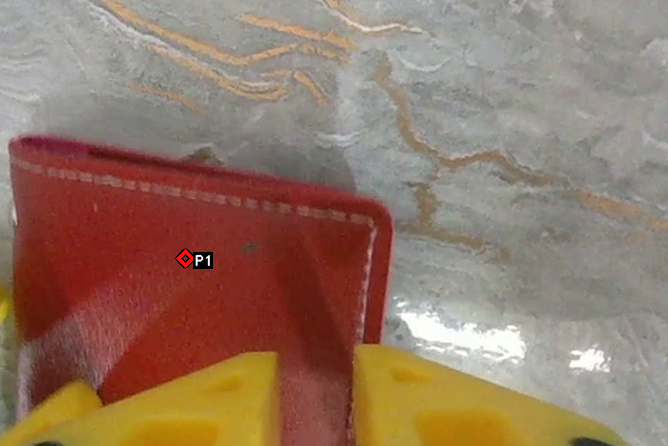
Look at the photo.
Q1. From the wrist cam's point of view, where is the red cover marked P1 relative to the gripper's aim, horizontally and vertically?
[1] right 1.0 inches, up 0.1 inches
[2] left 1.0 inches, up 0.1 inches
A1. [2] left 1.0 inches, up 0.1 inches

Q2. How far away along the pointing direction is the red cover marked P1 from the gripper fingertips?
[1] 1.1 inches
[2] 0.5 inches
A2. [1] 1.1 inches

